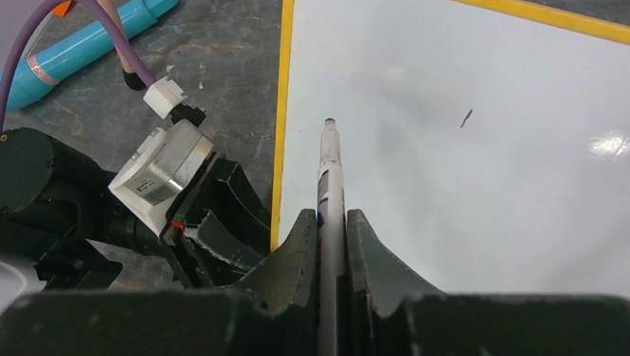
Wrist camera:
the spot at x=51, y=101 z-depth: 489 mm.
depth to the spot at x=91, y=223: 291 mm.
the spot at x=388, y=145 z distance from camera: 257 mm.
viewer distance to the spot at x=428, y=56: 224 mm.
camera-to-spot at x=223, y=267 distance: 299 mm.
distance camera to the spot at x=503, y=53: 209 mm.
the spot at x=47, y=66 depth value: 460 mm.
